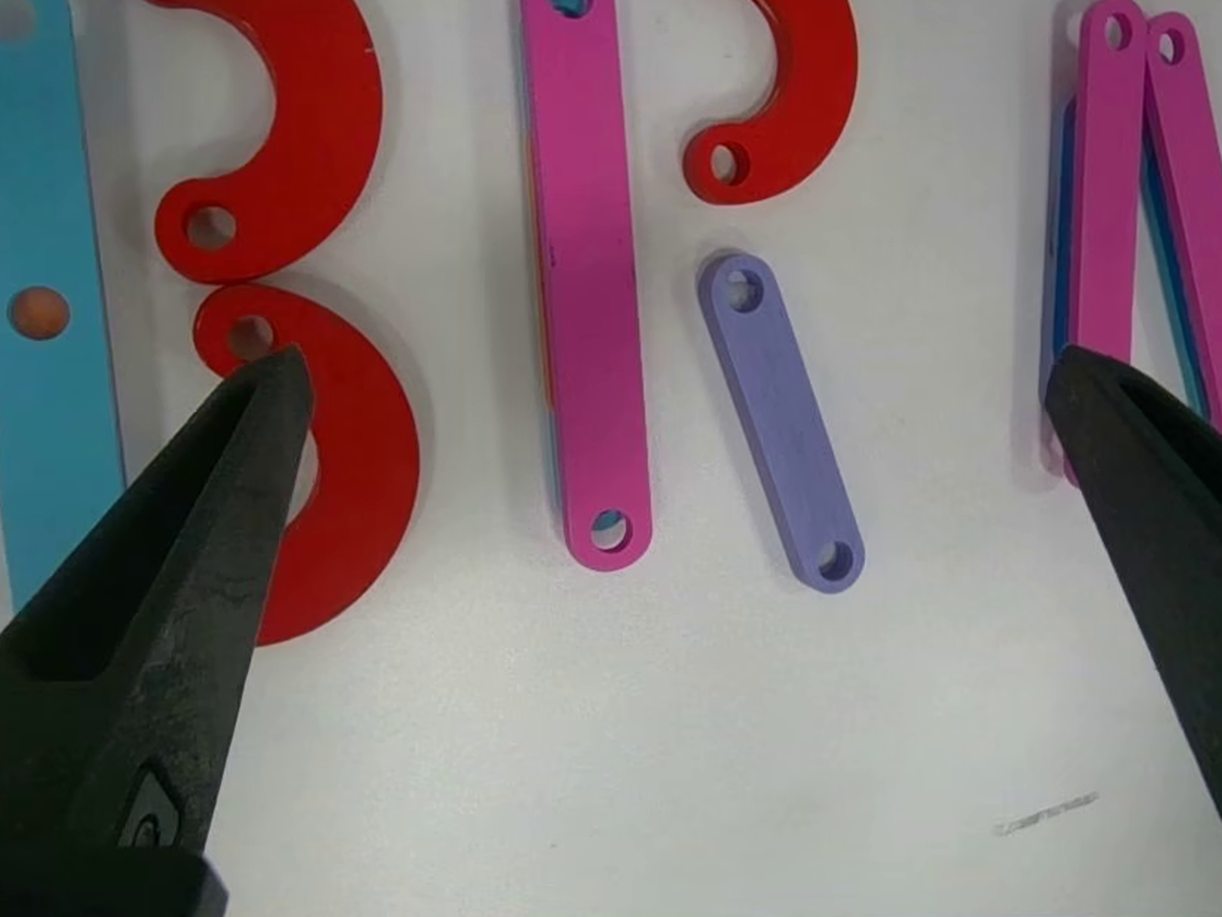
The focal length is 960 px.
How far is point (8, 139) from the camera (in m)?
0.161
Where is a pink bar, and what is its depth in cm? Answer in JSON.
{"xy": [571, 49], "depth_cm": 19.9}
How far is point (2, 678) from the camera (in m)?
0.073
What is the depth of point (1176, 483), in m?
0.095
